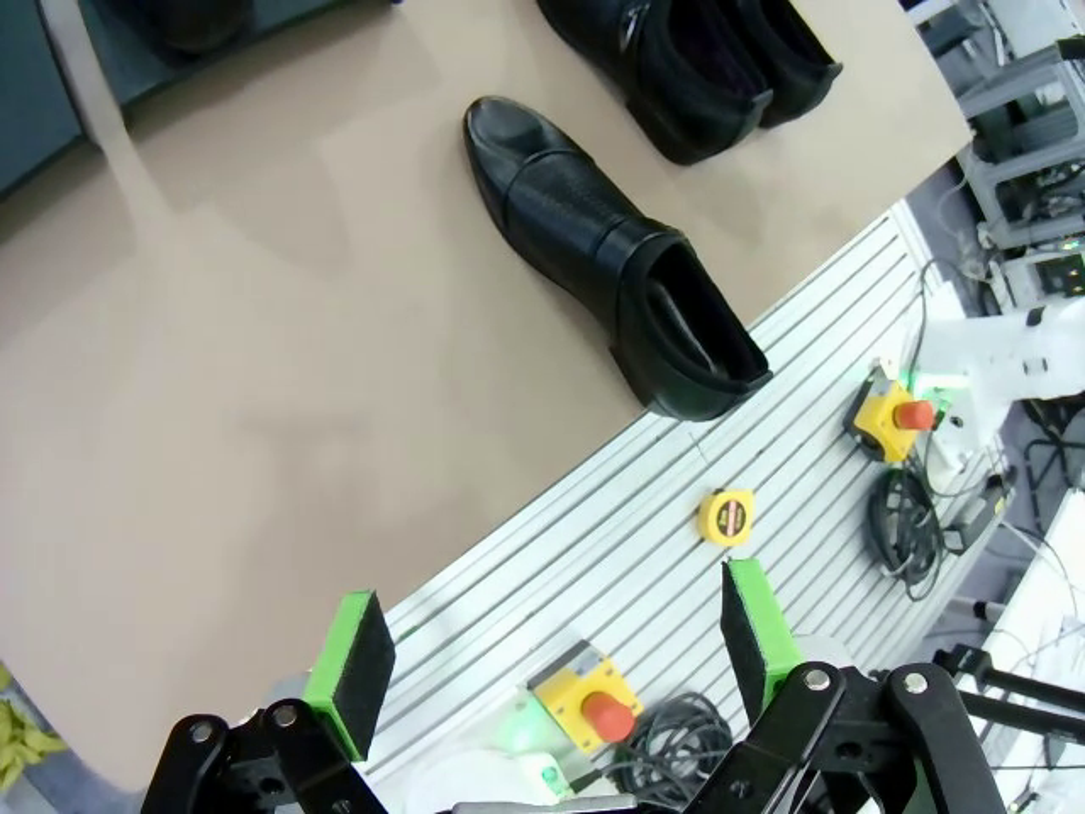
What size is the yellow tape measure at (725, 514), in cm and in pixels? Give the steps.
Actual size: about 5.7 cm
Opposite edges: (725, 490), (725, 545)
Apparent size = 545 - 490 = 55 px
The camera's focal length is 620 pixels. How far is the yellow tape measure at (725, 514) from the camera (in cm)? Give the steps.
Depth = focal length * actual size / apparent size = 620 * 5.7 / 55 = 64.3 cm
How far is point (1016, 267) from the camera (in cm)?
206.5
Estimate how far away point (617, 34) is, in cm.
39.5
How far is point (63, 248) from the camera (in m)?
0.31
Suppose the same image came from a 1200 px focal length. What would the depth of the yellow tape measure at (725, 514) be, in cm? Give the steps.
Depth = focal length * actual size / apparent size = 1200 * 5.7 / 55 = 124.4 cm
